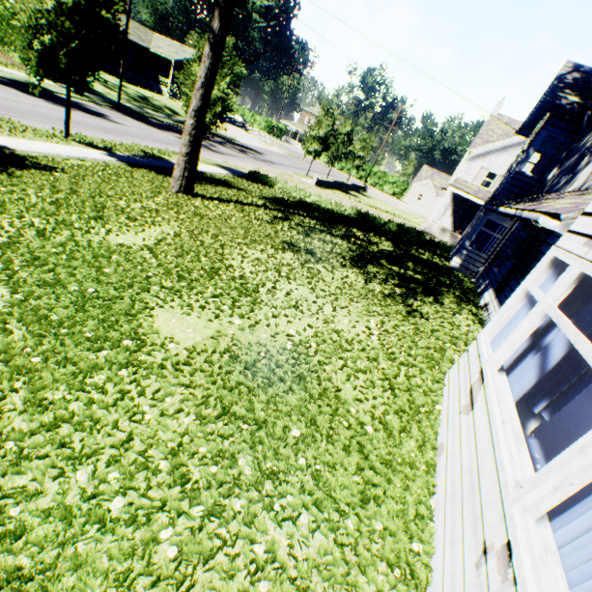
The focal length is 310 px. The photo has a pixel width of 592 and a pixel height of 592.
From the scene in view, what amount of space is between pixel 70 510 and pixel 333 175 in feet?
169

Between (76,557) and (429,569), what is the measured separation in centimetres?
258

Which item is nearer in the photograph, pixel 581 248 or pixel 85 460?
pixel 85 460

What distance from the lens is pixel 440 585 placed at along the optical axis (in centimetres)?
227

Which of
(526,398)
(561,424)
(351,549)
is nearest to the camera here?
(351,549)

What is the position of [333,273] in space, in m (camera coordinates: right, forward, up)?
(1.00, 8.20, 0.59)

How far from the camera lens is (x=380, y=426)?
3.77 metres

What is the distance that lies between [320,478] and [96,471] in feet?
6.17

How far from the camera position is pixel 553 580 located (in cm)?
175

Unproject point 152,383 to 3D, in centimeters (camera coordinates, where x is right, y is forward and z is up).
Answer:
(-158, 340, -97)

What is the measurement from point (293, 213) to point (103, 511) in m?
12.2

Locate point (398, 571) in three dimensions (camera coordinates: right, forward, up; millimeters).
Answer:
(793, 2374, -2129)

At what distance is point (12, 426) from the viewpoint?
8.46ft

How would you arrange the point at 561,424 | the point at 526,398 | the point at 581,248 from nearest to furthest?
the point at 581,248 → the point at 526,398 → the point at 561,424

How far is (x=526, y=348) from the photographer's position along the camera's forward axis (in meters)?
4.01

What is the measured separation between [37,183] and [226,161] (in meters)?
16.4

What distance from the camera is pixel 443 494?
298cm

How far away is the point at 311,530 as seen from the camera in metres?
2.50

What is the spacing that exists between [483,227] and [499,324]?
11181 millimetres

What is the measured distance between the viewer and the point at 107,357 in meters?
3.50

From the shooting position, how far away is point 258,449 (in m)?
3.06

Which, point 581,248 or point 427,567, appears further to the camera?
point 581,248

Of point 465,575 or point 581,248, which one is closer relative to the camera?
point 465,575
